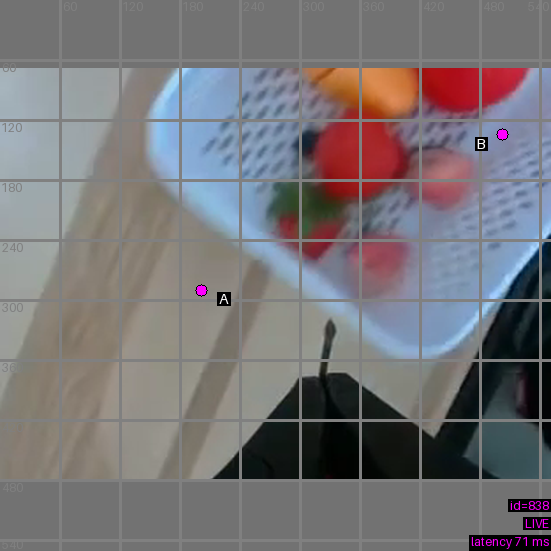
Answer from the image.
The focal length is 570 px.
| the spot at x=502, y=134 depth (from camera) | 0.288 m. |
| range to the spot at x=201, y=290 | 0.293 m. |
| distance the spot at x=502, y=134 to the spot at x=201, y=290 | 0.170 m. |
